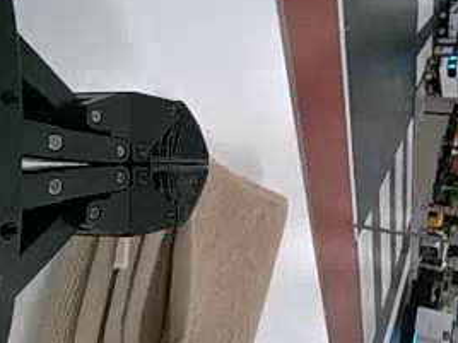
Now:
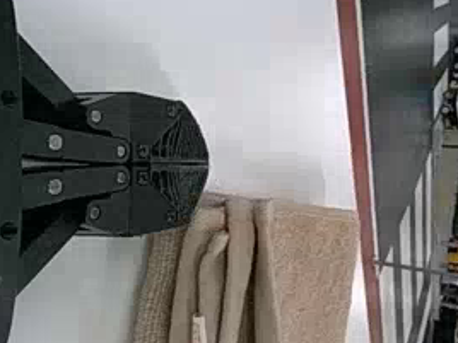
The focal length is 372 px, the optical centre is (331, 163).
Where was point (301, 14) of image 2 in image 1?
out of view
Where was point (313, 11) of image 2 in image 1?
out of view
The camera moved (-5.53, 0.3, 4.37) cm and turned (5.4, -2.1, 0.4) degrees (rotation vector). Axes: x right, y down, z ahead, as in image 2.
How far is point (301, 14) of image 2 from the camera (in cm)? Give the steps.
Match in image 1: out of view, so can't triangulate
Depth ≈ 32.2 cm
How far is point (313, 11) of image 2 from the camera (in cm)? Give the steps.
Match in image 1: out of view, so can't triangulate
Depth ≈ 33.9 cm
